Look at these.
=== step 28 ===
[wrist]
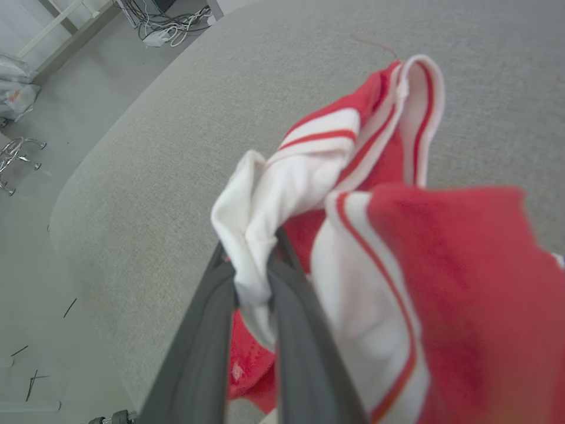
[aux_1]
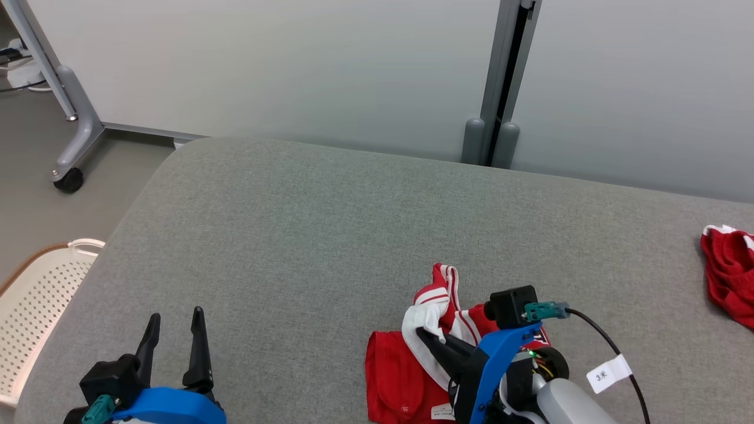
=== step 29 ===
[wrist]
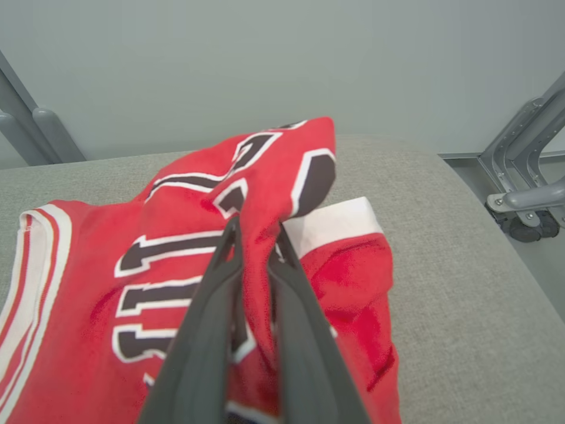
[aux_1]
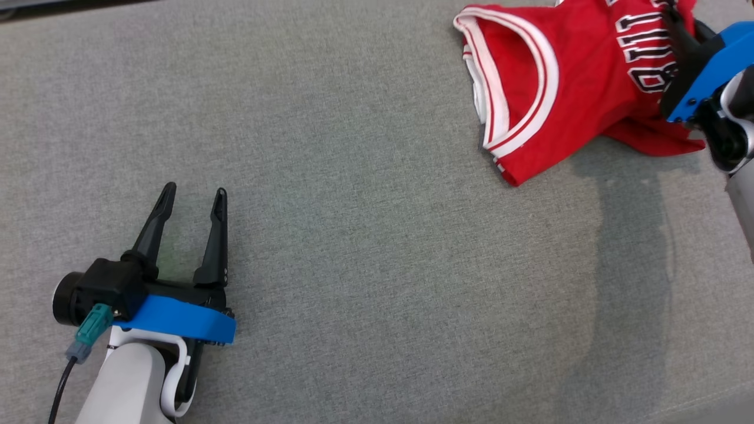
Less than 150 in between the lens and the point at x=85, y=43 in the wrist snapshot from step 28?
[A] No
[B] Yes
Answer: B
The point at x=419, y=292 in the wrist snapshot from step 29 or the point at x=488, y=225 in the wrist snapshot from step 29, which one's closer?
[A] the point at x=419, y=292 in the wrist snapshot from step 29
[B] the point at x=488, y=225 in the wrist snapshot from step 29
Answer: A
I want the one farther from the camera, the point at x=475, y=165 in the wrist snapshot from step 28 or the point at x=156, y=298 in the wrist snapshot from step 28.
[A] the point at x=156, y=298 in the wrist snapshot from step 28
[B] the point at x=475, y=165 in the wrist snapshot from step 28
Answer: A
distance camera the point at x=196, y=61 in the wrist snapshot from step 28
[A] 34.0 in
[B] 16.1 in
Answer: B
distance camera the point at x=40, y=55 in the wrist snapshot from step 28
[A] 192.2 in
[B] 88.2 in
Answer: B
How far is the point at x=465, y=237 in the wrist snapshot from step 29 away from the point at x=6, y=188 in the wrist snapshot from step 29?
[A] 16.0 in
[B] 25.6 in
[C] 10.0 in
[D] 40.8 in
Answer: A
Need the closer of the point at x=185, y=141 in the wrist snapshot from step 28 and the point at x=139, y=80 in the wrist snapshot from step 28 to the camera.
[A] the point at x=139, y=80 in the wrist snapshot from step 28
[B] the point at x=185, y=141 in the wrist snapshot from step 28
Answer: B
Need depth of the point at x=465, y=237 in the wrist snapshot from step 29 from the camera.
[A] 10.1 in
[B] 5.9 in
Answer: A
